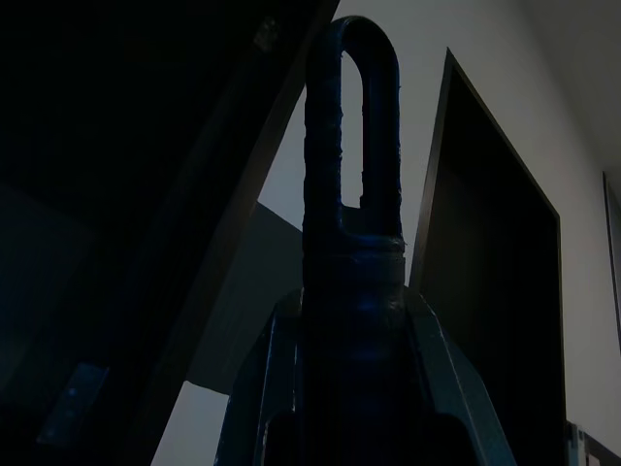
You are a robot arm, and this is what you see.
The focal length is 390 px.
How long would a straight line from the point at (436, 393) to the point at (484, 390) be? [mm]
10 mm
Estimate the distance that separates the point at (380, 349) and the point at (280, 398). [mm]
23 mm
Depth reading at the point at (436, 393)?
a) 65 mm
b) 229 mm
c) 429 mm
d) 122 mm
a
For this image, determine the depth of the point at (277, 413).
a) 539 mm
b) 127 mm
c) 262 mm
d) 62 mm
d
